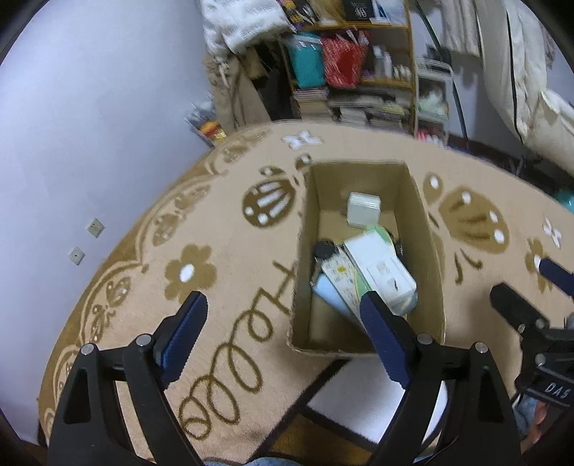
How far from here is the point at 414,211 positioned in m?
0.246

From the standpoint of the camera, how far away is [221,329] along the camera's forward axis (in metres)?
0.292

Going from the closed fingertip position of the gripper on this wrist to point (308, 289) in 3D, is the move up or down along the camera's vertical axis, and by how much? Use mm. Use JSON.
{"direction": "down", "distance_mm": 33}

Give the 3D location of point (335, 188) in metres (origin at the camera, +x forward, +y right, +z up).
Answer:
(0.332, 0.080, 0.070)

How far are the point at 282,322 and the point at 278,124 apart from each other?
1.996 ft

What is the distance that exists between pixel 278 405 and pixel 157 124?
1386 millimetres

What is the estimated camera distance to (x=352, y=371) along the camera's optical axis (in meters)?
0.227

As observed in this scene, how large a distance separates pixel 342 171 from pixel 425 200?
18.5 cm

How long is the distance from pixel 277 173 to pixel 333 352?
0.382 metres

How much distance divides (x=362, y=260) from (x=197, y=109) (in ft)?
4.412

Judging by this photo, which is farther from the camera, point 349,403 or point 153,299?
point 153,299

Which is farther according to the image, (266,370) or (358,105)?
(358,105)

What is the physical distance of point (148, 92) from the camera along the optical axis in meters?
0.892

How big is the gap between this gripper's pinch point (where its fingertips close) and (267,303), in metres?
0.186

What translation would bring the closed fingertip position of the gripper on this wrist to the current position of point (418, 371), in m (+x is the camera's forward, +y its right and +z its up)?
(-0.078, 0.044, -0.011)

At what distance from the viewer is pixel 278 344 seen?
26.8cm

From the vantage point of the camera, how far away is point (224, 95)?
3.428 ft

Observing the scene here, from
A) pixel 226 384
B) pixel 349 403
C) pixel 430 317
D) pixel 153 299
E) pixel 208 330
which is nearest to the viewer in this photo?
pixel 430 317

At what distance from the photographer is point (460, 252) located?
0.900 ft

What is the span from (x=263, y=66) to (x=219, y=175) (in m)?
0.951

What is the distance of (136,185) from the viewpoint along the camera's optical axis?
3.458ft

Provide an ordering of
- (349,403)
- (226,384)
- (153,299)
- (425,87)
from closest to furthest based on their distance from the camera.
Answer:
1. (349,403)
2. (226,384)
3. (153,299)
4. (425,87)

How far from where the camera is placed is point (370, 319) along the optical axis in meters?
0.096

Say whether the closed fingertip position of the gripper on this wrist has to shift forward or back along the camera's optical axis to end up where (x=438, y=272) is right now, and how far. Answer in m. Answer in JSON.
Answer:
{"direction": "forward", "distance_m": 0.043}

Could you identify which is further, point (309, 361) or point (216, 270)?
point (216, 270)

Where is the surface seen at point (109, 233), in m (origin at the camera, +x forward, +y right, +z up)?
(0.983, -0.997, 0.006)

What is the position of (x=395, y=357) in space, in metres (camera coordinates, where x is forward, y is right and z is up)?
(0.067, 0.042, -0.047)
